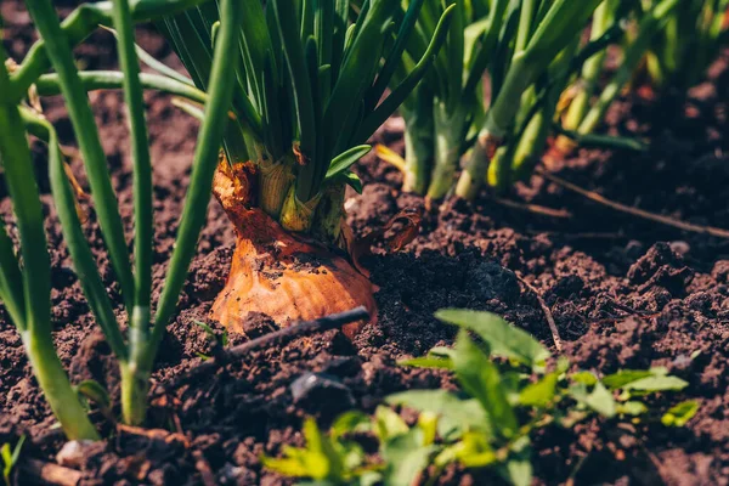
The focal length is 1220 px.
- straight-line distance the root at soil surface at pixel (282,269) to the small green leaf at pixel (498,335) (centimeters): 12.8
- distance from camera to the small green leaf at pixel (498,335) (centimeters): 44.3
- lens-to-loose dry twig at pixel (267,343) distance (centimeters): 48.7
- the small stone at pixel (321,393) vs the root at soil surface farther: root at soil surface
